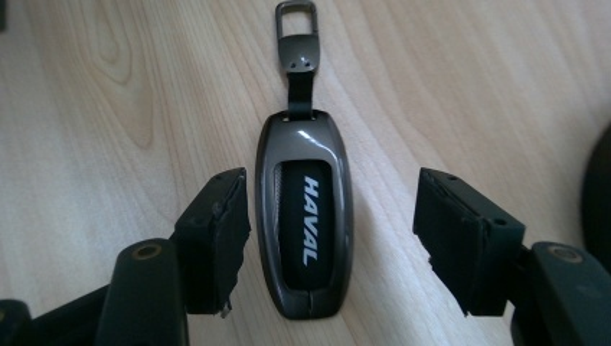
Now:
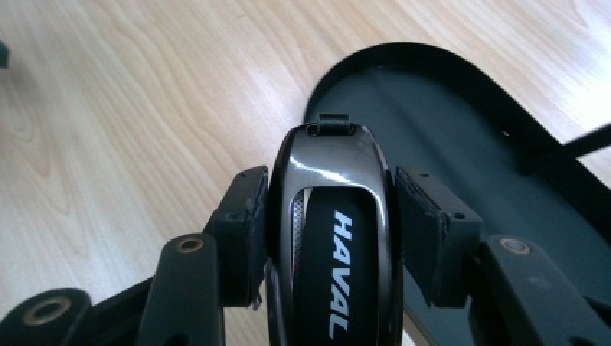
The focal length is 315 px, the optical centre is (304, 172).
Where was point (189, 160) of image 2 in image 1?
[386, 175]
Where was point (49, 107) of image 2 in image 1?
[159, 32]
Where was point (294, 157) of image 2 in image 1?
moved
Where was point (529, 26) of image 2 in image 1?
out of view
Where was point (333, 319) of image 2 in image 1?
moved
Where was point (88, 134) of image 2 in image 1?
[219, 92]
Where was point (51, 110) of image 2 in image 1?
[161, 37]
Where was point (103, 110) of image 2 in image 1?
[246, 55]
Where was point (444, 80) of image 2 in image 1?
out of view
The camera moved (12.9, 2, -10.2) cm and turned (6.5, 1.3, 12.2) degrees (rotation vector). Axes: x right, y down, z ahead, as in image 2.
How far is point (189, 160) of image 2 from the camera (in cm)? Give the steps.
Same point in image 1: (386, 175)
Lens distortion: small
With the camera's turn undone = (386, 175) rotated by (-6.5, -1.3, -12.2) degrees = (381, 194)
Shift in x = 381 - 189 = 192 px
Pixels from centre = 381 - 304 = 77 px
Depth = (focal length * move right - pixels from centre * move ahead) / shift = (315 * 12.9 - 77 * (-10.2)) / 192 = (4063.5 - (-785.4)) / 192 = 4848.9 / 192 = 25.3 cm
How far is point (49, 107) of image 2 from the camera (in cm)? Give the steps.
Same point in image 1: (159, 32)
Lens distortion: small
With the camera's turn undone = (159, 32) rotated by (-6.5, -1.3, -12.2) degrees = (134, 104)
Shift in x = 134 - 49 = 85 px
Pixels from centre = 134 - 304 = -170 px
Depth = (focal length * move right - pixels from centre * move ahead) / shift = (315 * 12.9 - (-170) * (-10.2)) / 85 = (4063.5 - 1734) / 85 = 2329.5 / 85 = 27.4 cm
